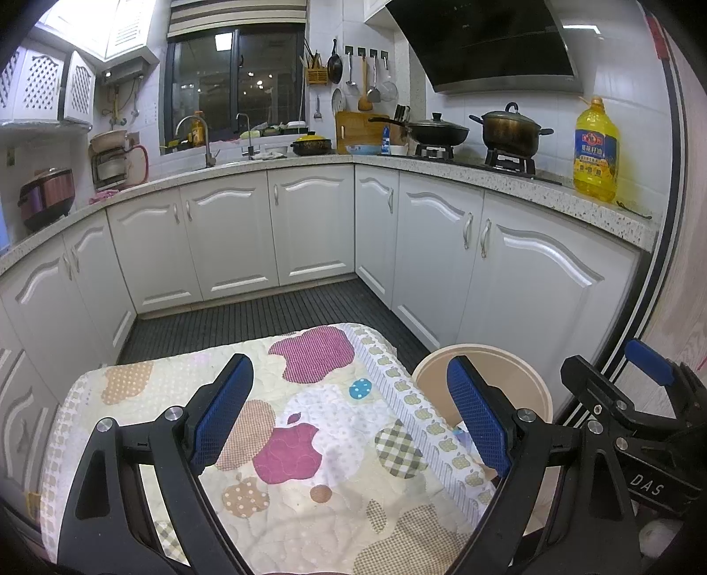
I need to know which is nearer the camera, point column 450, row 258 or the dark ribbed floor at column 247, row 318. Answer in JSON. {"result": "point column 450, row 258"}
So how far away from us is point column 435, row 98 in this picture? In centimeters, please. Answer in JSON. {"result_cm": 133.5}
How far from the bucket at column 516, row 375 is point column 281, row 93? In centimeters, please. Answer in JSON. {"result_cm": 211.7}
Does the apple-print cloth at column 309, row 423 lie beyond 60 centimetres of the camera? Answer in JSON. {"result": false}
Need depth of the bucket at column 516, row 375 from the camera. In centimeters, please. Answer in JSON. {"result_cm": 44.8}
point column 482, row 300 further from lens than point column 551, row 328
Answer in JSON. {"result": true}
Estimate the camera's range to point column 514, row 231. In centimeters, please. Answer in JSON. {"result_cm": 56.8}
